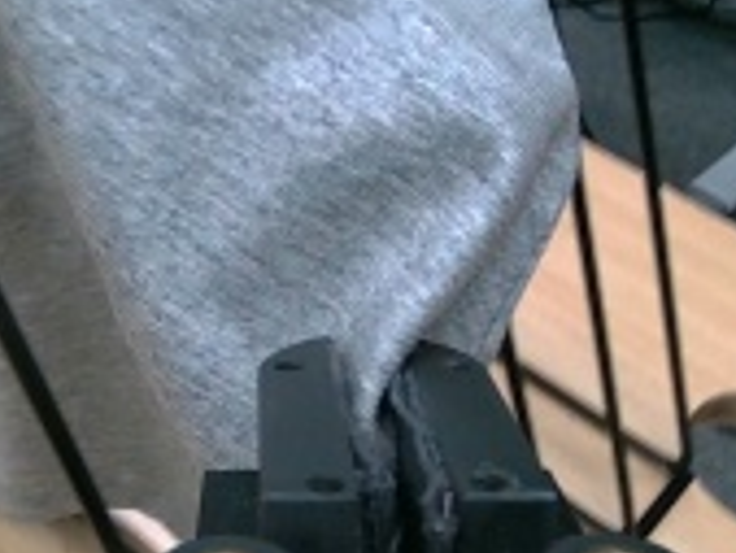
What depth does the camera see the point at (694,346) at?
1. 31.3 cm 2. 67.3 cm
1.
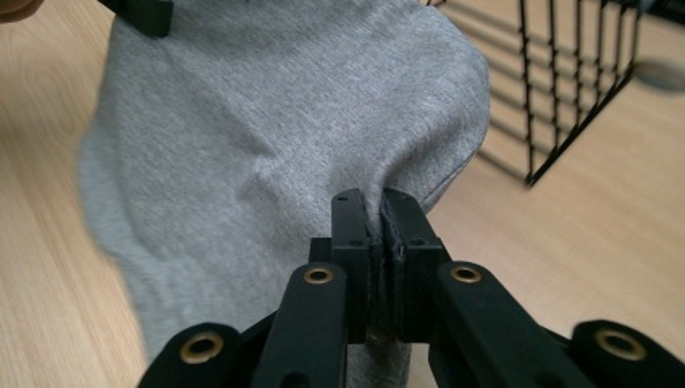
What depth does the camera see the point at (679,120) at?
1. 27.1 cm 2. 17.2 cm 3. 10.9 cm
1.
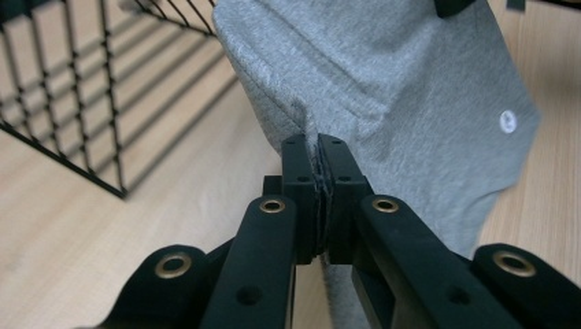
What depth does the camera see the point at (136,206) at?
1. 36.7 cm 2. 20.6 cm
2.
